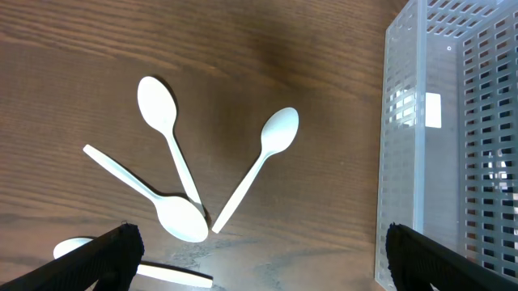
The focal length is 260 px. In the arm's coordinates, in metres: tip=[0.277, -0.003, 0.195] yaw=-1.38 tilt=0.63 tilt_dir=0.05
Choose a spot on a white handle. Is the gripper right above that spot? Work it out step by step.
White handle: at (235, 200)
Going straight down, the gripper lands at: (240, 206)
Gap right in the picture ≈ -0.006 m
Gap up in the picture ≈ 0.005 m
Picture right, in the arm's axes = (cos(yaw), sin(yaw)) = (cos(-1.38), sin(-1.38)) = (0.190, -0.982)
Picture up, in the arm's axes = (-sin(yaw), cos(yaw)) = (0.982, 0.190)
Move = gap right · picture right + gap up · picture up = -0.006 · (0.190, -0.982) + 0.005 · (0.982, 0.190) = (0.004, 0.007) m
Target = tip + move = (0.277, -0.003) + (0.004, 0.007) = (0.281, 0.004) m
Distance to move = √(0.004² + 0.007²) = 0.008 m
Lined up (within 0.02 m)? 0.008 < 0.02, so yes
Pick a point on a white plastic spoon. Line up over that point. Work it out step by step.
White plastic spoon: at (281, 126)
Going straight down, the gripper lands at: (240, 206)
Gap right in the picture ≈ 0.046 m
Gap up in the picture ≈ 0.093 m
Picture right, in the arm's axes = (cos(yaw), sin(yaw)) = (cos(-1.38), sin(-1.38)) = (0.190, -0.982)
Picture up, in the arm's axes = (-sin(yaw), cos(yaw)) = (0.982, 0.190)
Move = gap right · picture right + gap up · picture up = 0.046 · (0.190, -0.982) + 0.093 · (0.982, 0.190) = (0.100, -0.028) m
Target = tip + move = (0.277, -0.003) + (0.100, -0.028) = (0.377, -0.031) m
Distance to move = √(0.100² + (-0.028)²) = 0.104 m
Lined up before moving (within 0.02 m)? 0.104 ≥ 0.02, so no
